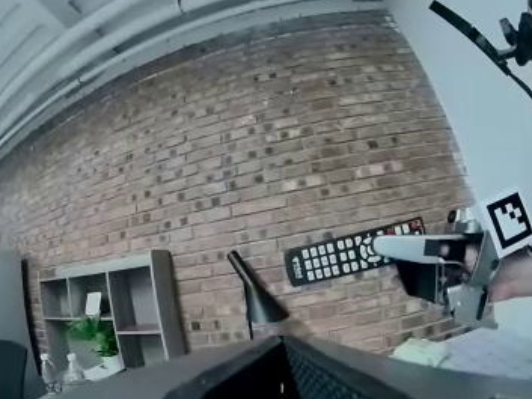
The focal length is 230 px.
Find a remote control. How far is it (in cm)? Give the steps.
Position in the image: (342, 256)
Edge pixels: (352, 235), (361, 272)
Apparent size = √((361 − 352)² + (272 − 235)²) = 38 px
Actual size ≈ 4.6 cm
Depth = focal length × actual size / apparent size = 230 × 4.6 / 38 = 27.8 cm
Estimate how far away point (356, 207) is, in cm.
89.9
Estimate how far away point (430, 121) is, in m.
0.908
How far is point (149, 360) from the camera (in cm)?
90.7
